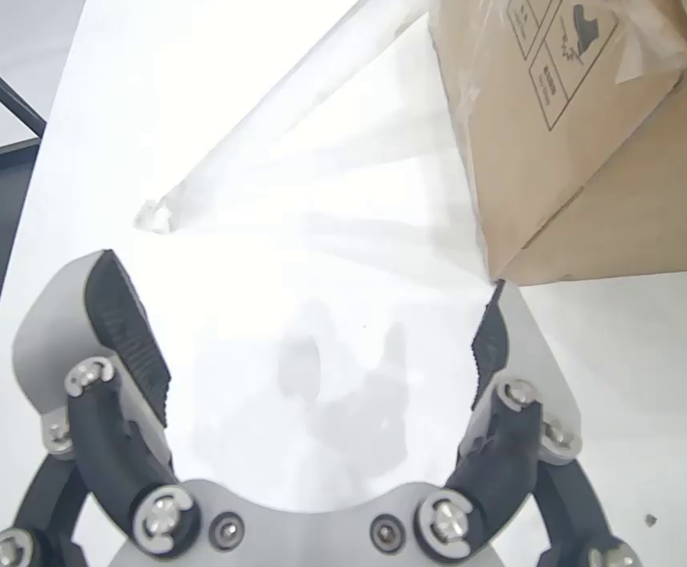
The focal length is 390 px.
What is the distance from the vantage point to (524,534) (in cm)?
20.0

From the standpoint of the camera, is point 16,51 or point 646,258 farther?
point 16,51

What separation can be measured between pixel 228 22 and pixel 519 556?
44.4cm

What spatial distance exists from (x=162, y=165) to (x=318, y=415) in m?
0.220

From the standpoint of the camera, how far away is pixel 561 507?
7.9 cm

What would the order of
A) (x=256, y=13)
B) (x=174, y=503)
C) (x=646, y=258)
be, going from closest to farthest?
(x=174, y=503)
(x=646, y=258)
(x=256, y=13)

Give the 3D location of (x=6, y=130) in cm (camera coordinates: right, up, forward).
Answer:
(-111.0, 50.3, 109.4)

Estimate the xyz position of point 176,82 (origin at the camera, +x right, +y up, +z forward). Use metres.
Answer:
(-0.146, 0.176, 0.312)

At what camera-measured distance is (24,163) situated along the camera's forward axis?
553mm

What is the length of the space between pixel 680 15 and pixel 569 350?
0.175 metres

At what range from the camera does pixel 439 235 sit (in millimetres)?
255

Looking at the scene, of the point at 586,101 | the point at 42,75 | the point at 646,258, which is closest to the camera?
the point at 586,101

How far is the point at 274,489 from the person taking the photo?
21.1cm

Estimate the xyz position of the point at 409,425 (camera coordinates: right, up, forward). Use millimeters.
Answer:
(36, -78, 220)

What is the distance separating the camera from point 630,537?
199 millimetres

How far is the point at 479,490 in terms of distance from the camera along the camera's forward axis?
7.1 centimetres

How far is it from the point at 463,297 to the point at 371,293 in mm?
55

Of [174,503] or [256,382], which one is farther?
[256,382]

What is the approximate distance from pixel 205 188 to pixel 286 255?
0.081 m

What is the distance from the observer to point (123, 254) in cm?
26.0

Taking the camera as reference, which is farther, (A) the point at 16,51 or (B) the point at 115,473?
(A) the point at 16,51

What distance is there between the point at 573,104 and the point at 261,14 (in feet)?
1.021

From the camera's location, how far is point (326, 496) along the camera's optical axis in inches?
8.23
